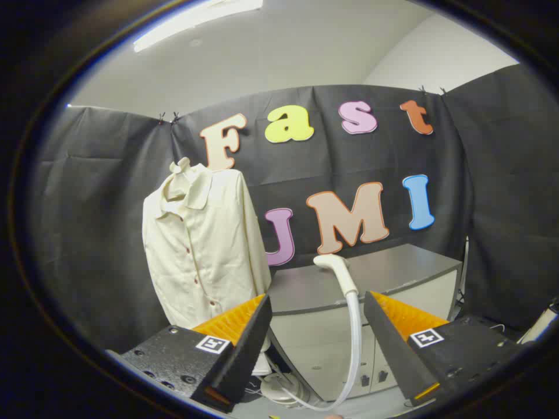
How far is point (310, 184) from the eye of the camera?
2.540ft

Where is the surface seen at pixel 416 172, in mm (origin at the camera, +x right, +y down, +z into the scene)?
(616, -207, 682)

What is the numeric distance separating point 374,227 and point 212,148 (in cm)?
88.8

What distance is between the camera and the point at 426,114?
0.659m

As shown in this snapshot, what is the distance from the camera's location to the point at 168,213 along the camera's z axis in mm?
495

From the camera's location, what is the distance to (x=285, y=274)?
23.62 inches

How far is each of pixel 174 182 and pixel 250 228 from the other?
30.6 cm

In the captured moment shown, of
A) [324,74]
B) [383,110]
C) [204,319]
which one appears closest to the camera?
[204,319]

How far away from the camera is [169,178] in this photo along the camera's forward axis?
523mm

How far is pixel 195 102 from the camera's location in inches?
43.78

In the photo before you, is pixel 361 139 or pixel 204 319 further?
pixel 361 139

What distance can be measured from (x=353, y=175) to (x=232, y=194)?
1.708 feet

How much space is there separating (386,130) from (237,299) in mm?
978

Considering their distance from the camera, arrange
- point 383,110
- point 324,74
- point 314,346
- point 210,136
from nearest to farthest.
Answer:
point 314,346 → point 383,110 → point 210,136 → point 324,74

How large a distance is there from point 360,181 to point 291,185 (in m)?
0.294

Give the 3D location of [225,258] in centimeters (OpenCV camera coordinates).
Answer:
(-14.5, 14.0, 45.6)

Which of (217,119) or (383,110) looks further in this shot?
(217,119)

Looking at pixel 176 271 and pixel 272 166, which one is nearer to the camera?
pixel 176 271

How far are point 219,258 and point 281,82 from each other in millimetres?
1486

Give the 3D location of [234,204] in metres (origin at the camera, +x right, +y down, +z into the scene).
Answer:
(-0.117, -0.015, 0.475)

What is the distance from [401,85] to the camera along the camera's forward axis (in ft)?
2.603

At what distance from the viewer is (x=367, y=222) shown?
2.390 feet

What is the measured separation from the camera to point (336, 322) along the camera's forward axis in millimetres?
336
